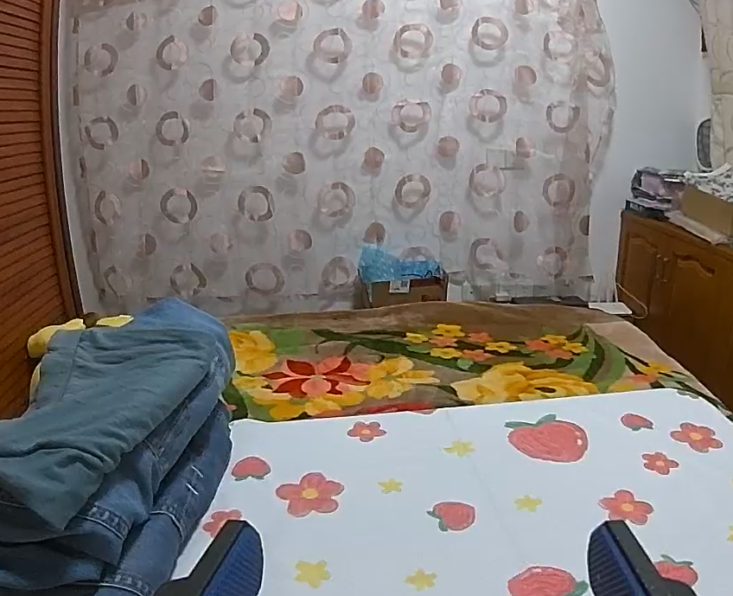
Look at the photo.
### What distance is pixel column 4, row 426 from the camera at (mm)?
It's 268 mm away.

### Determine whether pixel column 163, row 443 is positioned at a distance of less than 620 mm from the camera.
yes

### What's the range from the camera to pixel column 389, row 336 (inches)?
49.3 in or so.

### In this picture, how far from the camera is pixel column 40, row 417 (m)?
Roughly 0.282 m.

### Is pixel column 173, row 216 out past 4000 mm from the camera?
no

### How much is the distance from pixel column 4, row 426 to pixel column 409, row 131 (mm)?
Close to 1887 mm.

